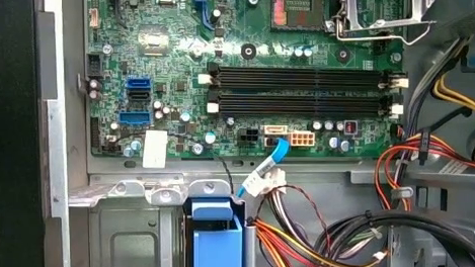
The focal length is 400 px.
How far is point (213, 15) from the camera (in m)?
0.29
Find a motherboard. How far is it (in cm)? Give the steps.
Location: (214, 47)
Endpoints: (87, 51), (401, 51)
Apparent size = 401 − 87 = 314 px
Actual size ≈ 24.3 cm
Distance = focal length × actual size / apparent size = 400 × 24.3 / 314 = 31.0 cm
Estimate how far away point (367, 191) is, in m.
0.34
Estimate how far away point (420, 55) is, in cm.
33.0
